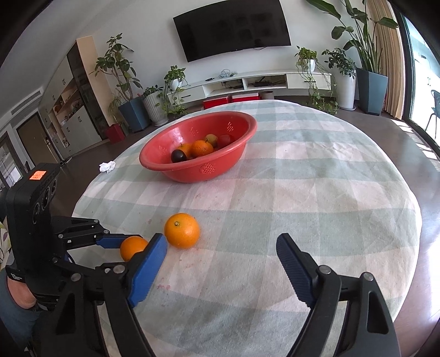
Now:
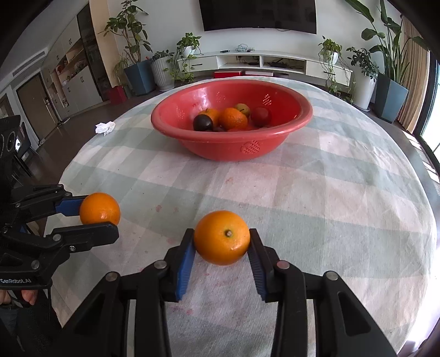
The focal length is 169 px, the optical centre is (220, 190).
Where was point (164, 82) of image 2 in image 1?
[158, 117]
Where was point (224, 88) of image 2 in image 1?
[196, 123]
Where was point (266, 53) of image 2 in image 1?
[248, 75]
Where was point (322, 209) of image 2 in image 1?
[270, 205]
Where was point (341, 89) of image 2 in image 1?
[324, 94]
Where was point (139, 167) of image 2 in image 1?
[136, 195]
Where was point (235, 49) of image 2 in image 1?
[219, 75]
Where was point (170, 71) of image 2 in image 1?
[162, 105]
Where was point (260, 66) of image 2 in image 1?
[245, 89]
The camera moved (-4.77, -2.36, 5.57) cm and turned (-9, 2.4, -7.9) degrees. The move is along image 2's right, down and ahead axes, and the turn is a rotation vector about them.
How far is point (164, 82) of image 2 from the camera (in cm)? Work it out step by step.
In image 1: (158, 117)
Lens distortion: too large to triangulate
Depth ≈ 183.4 cm
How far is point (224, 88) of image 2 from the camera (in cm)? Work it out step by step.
In image 1: (196, 123)
Lens distortion: too large to triangulate
Depth ≈ 24.5 cm
